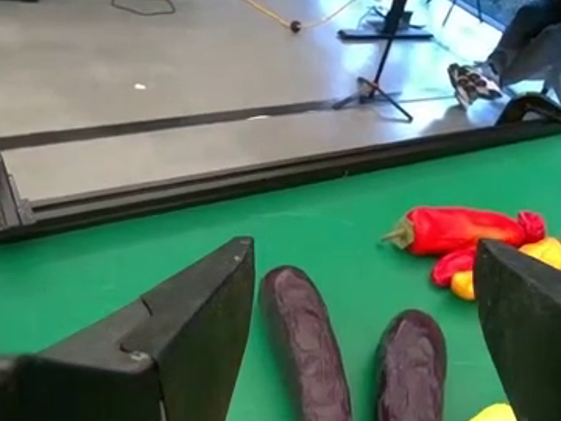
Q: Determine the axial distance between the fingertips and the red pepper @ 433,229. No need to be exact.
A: 0.27 metres
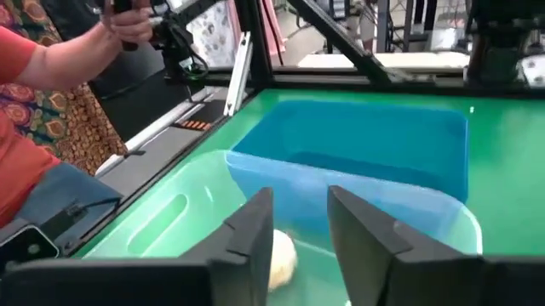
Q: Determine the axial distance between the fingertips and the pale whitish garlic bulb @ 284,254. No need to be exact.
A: 0.07 metres
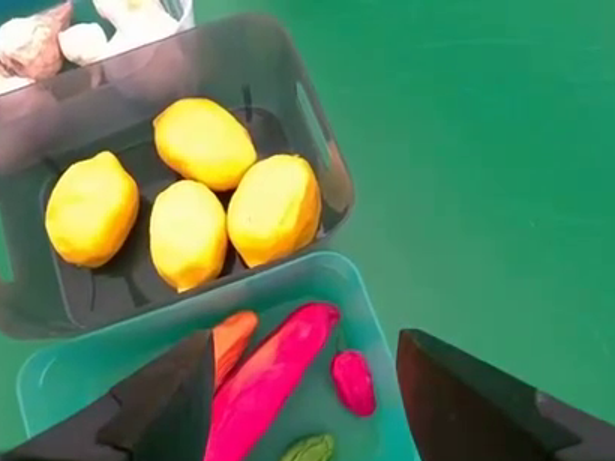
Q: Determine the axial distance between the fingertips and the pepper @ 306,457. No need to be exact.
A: 0.14 metres
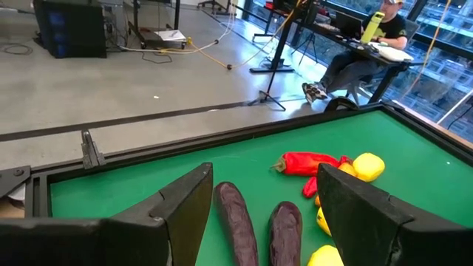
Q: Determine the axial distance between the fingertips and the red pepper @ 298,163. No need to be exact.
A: 0.26 metres
